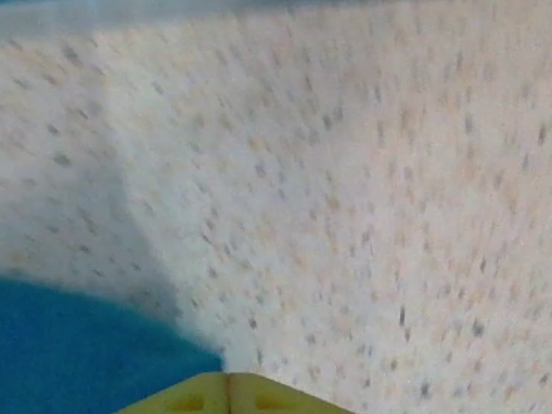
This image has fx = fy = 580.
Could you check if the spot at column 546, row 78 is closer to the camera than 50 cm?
yep

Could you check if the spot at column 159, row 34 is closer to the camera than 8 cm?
nope

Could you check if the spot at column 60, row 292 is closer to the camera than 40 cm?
yep

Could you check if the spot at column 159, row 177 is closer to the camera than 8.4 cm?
nope

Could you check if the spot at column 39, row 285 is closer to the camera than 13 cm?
nope

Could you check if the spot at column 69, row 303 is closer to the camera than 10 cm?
nope

